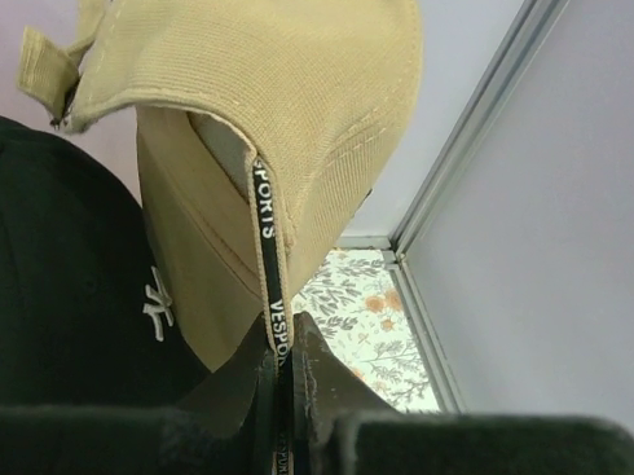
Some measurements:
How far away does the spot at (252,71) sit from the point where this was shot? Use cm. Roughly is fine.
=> Maybe 10 centimetres.
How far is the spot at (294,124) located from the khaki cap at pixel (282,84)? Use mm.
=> Just about 9 millimetres.
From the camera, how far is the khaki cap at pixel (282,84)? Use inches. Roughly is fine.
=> The depth is 4 inches.
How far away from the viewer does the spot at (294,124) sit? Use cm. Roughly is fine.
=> 11 centimetres from the camera.
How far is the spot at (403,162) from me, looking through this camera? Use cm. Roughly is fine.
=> Depth: 75 centimetres.
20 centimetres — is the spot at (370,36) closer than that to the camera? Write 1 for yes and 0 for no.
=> 1
